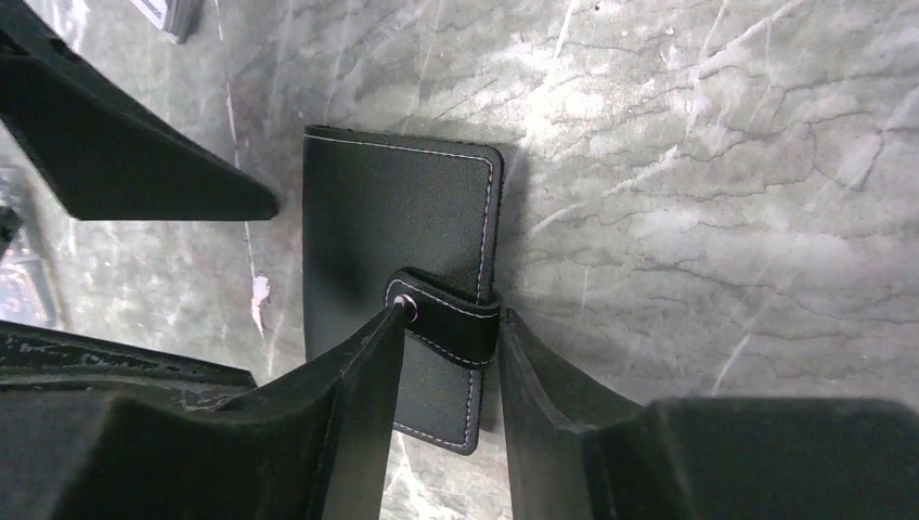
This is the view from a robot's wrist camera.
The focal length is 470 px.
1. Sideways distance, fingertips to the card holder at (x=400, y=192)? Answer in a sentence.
Measured sideways from the fingers, the position of the card holder at (x=400, y=192) is 0.015 m left.
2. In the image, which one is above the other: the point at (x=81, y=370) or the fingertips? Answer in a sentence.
The fingertips appear above the point at (x=81, y=370) in the image.
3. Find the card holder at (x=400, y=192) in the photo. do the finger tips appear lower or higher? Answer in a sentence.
In the photo, the finger tips appear lower than the card holder at (x=400, y=192).
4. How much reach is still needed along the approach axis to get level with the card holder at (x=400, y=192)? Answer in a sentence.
The fingertips would come level with the card holder at (x=400, y=192) after a forward move of 0.027 m.
